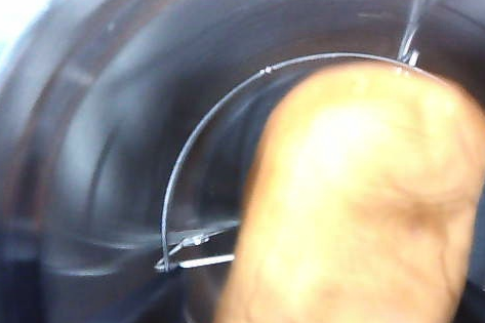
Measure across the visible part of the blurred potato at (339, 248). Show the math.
Physical span ~ 4.7 cm
Edge pixels: (242, 222), (465, 282)
Span in pixels = sqrt((465 - 242)**2 + (282 - 222)**2) = 231 px
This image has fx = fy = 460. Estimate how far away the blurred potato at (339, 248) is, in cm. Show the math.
Distance from the camera = focal length * physical span / span in pixels = 460 * 4.7 / 231 = 9.4 cm
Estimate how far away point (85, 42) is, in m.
0.134
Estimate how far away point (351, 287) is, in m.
0.090
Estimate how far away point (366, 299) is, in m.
0.090
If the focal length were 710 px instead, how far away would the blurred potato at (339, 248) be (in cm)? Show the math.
Distance from the camera = focal length * physical span / span in pixels = 710 * 4.7 / 231 = 14.4 cm
